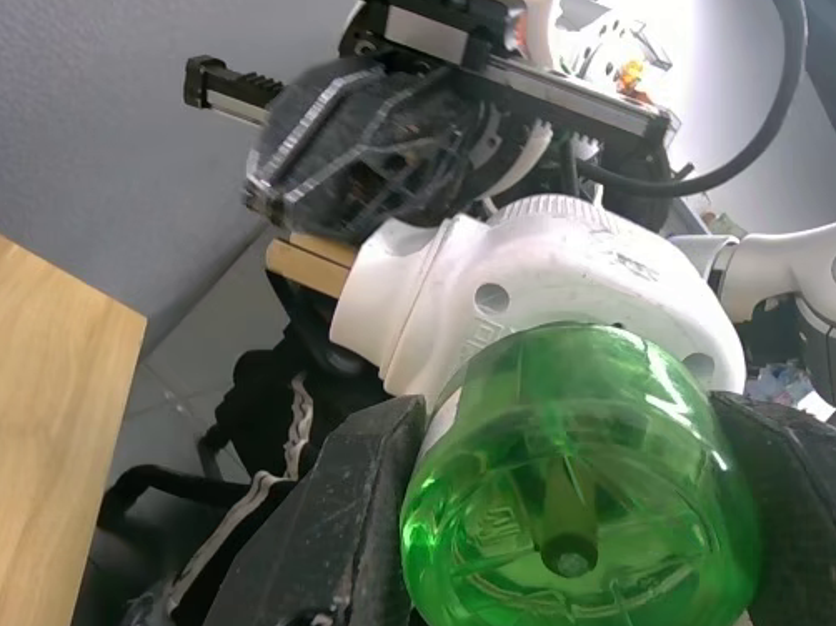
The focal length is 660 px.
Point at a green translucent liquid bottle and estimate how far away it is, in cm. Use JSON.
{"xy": [582, 548], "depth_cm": 7.5}
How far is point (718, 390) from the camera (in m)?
0.104
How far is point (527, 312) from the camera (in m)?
0.103
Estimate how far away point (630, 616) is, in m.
0.082
